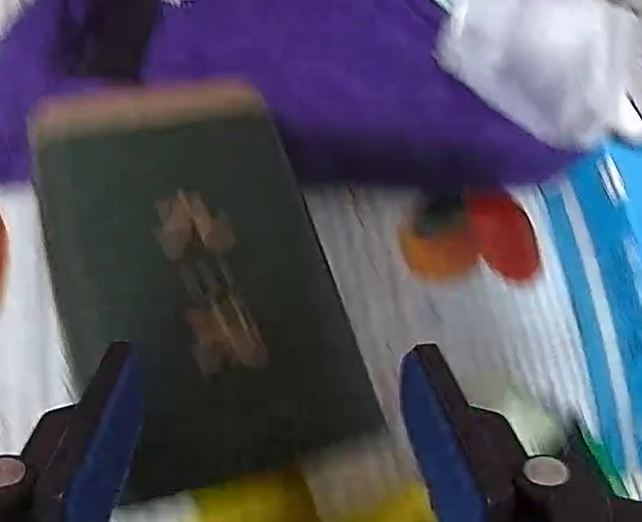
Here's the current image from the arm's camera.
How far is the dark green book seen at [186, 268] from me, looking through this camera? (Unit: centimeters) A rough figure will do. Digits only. 16
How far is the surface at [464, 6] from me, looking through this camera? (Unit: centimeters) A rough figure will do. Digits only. 28
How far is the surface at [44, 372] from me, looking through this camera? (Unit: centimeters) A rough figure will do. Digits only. 19
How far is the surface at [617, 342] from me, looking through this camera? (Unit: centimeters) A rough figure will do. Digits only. 25
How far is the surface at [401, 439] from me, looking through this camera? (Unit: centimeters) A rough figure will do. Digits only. 23
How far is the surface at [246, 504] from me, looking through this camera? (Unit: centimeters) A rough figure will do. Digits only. 20
